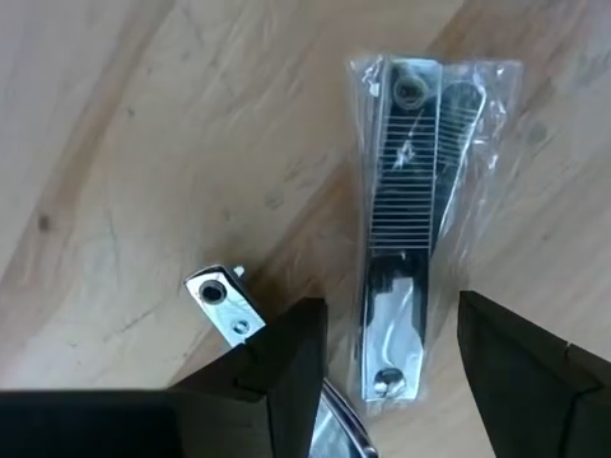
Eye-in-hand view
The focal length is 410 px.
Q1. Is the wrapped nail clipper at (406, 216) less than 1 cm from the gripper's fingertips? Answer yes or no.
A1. No.

